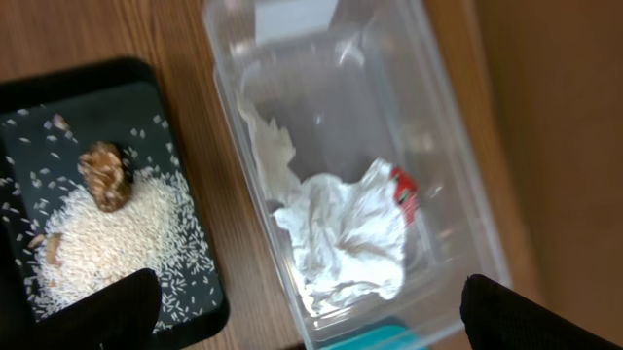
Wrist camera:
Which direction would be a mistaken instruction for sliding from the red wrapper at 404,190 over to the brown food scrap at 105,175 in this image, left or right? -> Right
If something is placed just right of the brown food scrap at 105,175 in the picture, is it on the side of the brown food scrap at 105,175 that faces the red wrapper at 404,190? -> Yes
